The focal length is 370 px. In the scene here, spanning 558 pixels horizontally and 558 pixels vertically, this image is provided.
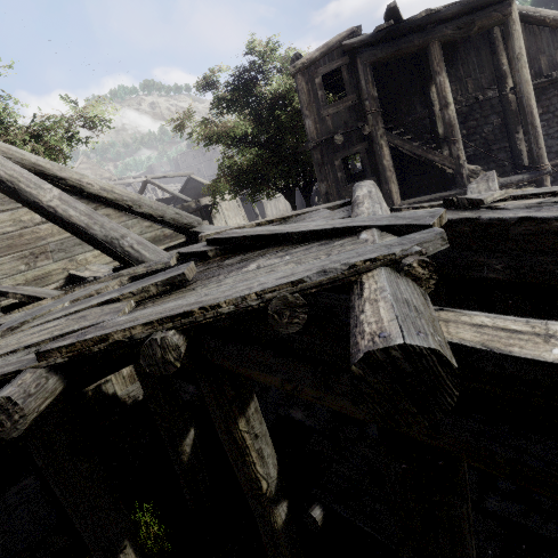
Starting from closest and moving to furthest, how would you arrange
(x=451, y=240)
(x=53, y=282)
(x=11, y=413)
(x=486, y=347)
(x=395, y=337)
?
(x=395, y=337) → (x=486, y=347) → (x=11, y=413) → (x=451, y=240) → (x=53, y=282)

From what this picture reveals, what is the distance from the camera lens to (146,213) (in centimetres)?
771

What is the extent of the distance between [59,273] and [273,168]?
1387 cm

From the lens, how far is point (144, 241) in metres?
4.95

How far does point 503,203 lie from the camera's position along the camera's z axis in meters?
4.10

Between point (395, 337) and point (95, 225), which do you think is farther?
point (95, 225)

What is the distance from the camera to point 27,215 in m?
6.46

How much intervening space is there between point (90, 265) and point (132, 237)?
2.67m

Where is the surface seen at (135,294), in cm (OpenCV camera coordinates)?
(-111, 12, 289)

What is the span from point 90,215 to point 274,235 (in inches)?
112

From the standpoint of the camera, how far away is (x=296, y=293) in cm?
213

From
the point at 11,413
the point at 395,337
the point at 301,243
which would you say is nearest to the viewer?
the point at 395,337

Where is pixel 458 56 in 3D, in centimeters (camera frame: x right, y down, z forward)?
(651, -809, 1252)

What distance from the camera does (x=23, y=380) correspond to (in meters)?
2.04

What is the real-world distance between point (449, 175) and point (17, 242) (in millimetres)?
13670

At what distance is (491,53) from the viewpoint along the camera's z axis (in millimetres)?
12281

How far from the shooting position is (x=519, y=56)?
10389 mm

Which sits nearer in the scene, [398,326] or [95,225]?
[398,326]

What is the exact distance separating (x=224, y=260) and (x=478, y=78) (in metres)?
13.9

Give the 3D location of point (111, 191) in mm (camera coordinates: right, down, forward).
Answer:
(-3288, -1742, 7173)

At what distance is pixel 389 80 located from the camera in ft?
43.5

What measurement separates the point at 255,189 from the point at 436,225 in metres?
18.2

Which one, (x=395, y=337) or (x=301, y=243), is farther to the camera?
(x=301, y=243)
